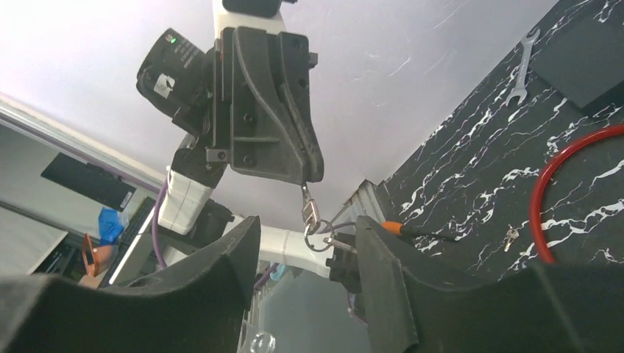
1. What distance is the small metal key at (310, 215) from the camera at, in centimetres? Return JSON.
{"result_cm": 18.8}
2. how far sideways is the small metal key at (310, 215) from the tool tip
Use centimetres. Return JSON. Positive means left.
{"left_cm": -0.7}
